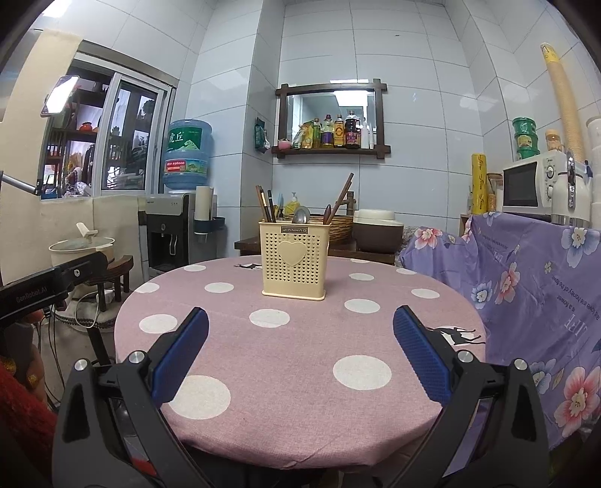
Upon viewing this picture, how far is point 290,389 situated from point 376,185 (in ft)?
4.516

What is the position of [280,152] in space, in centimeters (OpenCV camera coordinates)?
(-14.1, -60.5, 147.7)

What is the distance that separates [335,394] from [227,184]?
1.224 metres

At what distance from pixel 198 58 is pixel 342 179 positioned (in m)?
1.440

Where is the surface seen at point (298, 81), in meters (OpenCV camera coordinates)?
(-0.015, -1.201, 1.417)

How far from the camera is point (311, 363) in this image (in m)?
0.260

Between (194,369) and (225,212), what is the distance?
44.17 inches

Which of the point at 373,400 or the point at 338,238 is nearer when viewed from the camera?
the point at 373,400

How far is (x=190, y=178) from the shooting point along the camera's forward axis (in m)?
1.089

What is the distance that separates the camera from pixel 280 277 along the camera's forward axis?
0.476m

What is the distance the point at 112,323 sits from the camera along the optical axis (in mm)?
493

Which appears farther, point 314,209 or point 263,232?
point 314,209

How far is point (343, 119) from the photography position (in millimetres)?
1362

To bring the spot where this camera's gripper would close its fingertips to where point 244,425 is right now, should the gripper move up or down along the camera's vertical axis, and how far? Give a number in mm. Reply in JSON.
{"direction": "down", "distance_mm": 130}

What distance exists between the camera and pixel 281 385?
0.220 meters

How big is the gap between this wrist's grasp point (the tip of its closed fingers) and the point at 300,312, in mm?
296

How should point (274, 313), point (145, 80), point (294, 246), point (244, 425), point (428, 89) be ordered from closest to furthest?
point (244, 425)
point (274, 313)
point (294, 246)
point (145, 80)
point (428, 89)

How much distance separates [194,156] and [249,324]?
103.5cm

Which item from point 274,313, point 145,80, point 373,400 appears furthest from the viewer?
point 145,80

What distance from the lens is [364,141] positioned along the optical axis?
50.81 inches

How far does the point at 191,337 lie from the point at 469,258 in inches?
44.90

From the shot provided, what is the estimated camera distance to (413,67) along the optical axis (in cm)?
115.4

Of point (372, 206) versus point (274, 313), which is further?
point (372, 206)

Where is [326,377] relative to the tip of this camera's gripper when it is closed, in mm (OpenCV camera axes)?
(29, 120, 104)

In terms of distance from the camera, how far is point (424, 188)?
4.255 feet

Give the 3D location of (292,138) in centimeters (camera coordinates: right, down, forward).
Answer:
(-6.3, -73.5, 152.0)

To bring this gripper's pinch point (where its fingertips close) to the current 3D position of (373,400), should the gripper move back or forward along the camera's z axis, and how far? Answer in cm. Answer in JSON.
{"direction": "forward", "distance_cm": 6.1}
